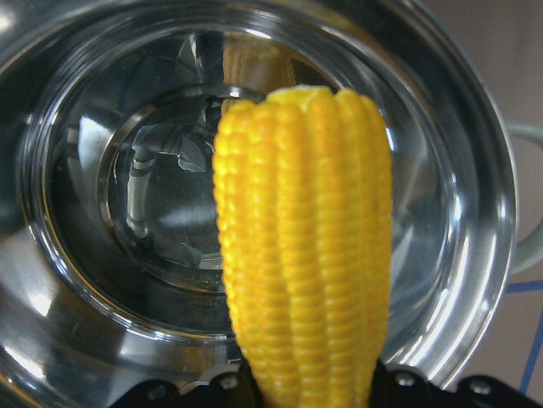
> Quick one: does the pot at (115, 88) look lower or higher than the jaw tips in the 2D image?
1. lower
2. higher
2. higher
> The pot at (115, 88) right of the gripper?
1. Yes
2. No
2. No
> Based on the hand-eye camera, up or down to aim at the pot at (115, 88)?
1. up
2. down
1. up
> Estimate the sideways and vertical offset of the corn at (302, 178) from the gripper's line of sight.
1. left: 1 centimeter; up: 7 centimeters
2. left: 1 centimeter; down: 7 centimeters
1. left: 1 centimeter; up: 7 centimeters
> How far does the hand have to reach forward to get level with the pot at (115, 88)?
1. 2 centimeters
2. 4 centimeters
2. 4 centimeters
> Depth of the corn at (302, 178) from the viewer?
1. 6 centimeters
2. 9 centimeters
2. 9 centimeters
